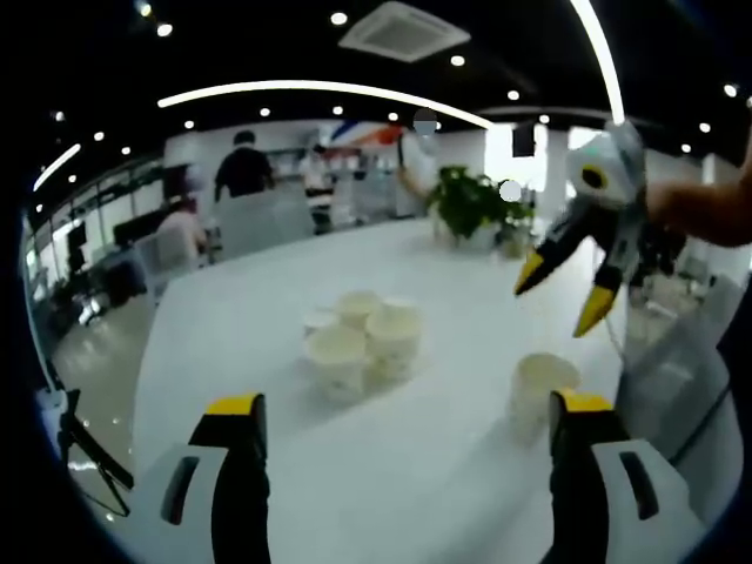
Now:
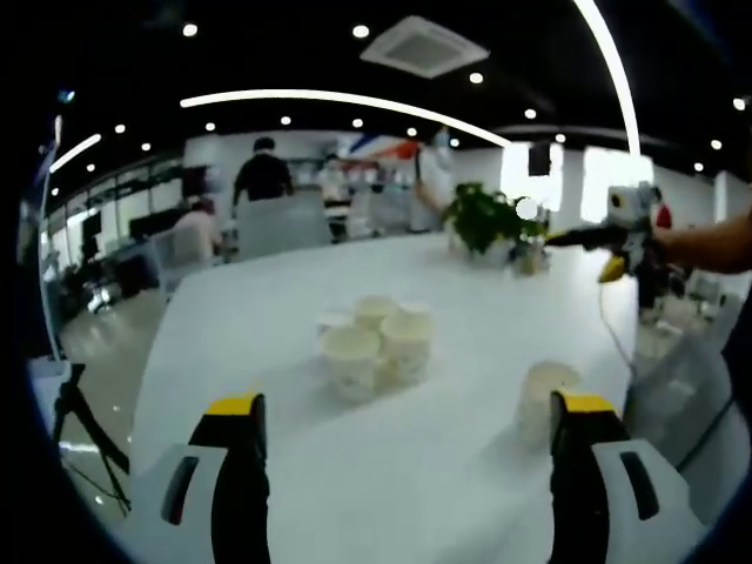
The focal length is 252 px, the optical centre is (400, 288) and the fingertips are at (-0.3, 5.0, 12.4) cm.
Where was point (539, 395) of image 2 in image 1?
[532, 390]
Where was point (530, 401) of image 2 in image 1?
[521, 395]
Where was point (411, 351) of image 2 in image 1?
[399, 348]
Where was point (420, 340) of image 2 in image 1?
[407, 337]
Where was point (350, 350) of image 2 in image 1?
[335, 353]
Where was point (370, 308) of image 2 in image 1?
[354, 306]
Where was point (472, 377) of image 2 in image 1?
[462, 371]
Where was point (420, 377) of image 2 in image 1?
[408, 375]
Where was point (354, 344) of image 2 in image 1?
[339, 347]
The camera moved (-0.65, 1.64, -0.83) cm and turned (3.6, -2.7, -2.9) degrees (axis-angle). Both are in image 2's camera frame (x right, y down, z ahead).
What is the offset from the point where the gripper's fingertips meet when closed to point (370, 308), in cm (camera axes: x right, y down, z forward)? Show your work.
In image 1: (354, 306)
Lens distortion: small
With the camera's turn undone = (354, 306) rotated by (-3.6, 2.7, 2.9) degrees = (365, 320)
Parallax in y = 320 − 308 = 12 px
Pixels from centre = 320 − 288 = 32 px
Depth = (focal length × move down − pixels from centre × move ahead) ÷ parallax = (252 × 1.64 − 32 × (-0.83)) ÷ 12 = (413.28 − (-26.56)) ÷ 12 = 439.84 ÷ 12 = 36.7 cm
Right of the camera = (x − centre x) × depth ÷ focal length = (370 − 400) × 36.7 ÷ 252 = -4.4 cm
Down from the camera = (y − centre y) × depth ÷ focal length = (308 − 288) × 36.7 ÷ 252 = 2.9 cm
Offset = (right, down, depth) − fingertips = (-4.4, 2.9, 36.7) − (-0.3, 5.0, 12.4) = (-4.1, -2.1, 24.3) cm
Is that point where the fingertips would close? no
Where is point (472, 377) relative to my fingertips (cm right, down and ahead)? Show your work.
In image 1: (462, 371)
Lens distortion: too large to triangulate
Depth ≈ 34.6 cm
Right of the camera ≈ 10.8 cm
Down from the camera ≈ 13.2 cm
Offset = (right, down, depth) − fingertips = (10.8, 13.2, 34.6) − (-0.3, 5.0, 12.4) = (11.1, 8.2, 22.2) cm
Is that point where the fingertips would close? no
